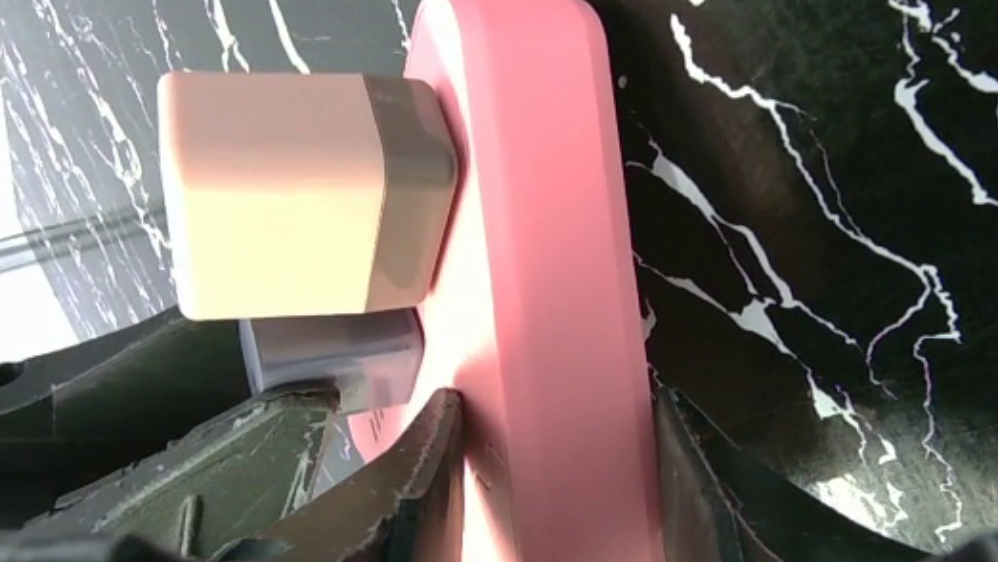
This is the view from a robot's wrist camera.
Prompt: How about the beige plug seen at (x=308, y=184), does it exceed 80 mm across? Answer yes or no.
Response: no

Prompt: In the actual world, the beige plug seen at (x=308, y=184) is how far from the pink socket seen at (x=528, y=310)? In mm, please. A rough figure will do. Number only.
Response: 41

Prompt: How far away does the pink socket seen at (x=528, y=310) sit from the point where this was shot? In mm, please. A rough figure will do. Number only.
Response: 127

